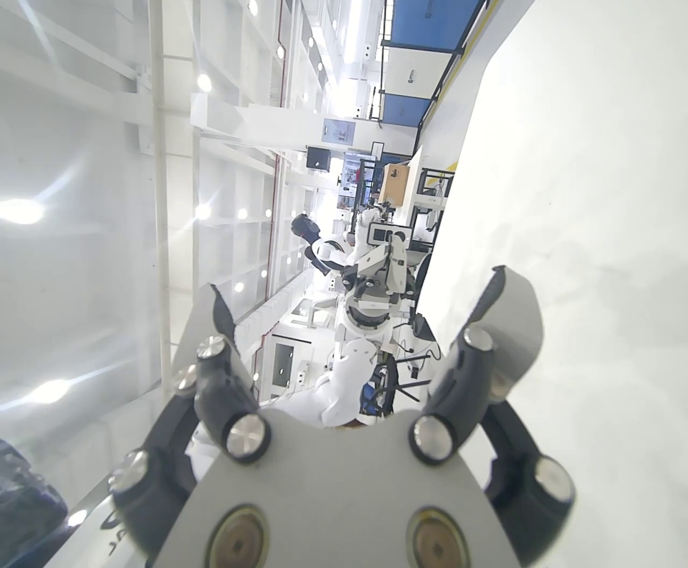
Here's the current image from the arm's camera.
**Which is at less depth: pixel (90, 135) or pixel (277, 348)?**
pixel (90, 135)

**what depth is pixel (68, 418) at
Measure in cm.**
278

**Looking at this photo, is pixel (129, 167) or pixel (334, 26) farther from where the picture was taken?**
pixel (334, 26)

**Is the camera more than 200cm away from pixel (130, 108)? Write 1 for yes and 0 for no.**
1

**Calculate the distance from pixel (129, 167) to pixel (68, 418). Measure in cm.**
315

